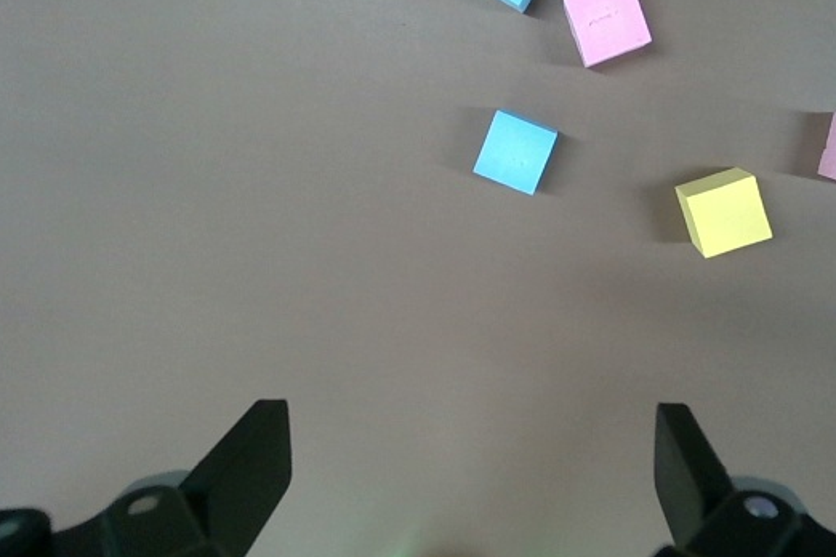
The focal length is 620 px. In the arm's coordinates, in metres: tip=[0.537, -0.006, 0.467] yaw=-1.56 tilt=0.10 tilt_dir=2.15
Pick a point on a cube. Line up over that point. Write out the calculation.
Cube: at (721, 205)
Spot straight below the gripper: (541, 197)
Error right in the image ≈ 0.163 m
Error up in the image ≈ -0.001 m
Image right, in the arm's axes = (cos(yaw), sin(yaw)) = (cos(-1.56), sin(-1.56)) = (0.011, -1.000)
Image up, in the arm's axes = (-sin(yaw), cos(yaw)) = (1.000, 0.011)
Move = error right × image right + error up × image up = 0.163 × (0.011, -1.000) + (-0.001) × (1.000, 0.011) = (0.001, -0.163) m
New position = tip + move = (0.537, -0.006) + (0.001, -0.163) = (0.538, -0.169) m
Distance to move = √(0.001² + (-0.163)²) = 0.163 m
Lined up to begin with (within 0.02 m)? 0.163 ≥ 0.02, so no
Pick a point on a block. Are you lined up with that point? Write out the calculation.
Block: at (604, 12)
Spot straight below the gripper: (541, 197)
Error right in the image ≈ 0.060 m
Error up in the image ≈ 0.170 m
Image right, in the arm's axes = (cos(yaw), sin(yaw)) = (cos(-1.56), sin(-1.56)) = (0.011, -1.000)
Image up, in the arm's axes = (-sin(yaw), cos(yaw)) = (1.000, 0.011)
Move = error right × image right + error up × image up = 0.060 × (0.011, -1.000) + 0.170 × (1.000, 0.011) = (0.171, -0.058) m
New position = tip + move = (0.537, -0.006) + (0.171, -0.058) = (0.708, -0.064) m
Distance to move = √(0.171² + (-0.058)²) = 0.181 m
Lined up (within 0.02 m)? 0.181 ≥ 0.02, so no
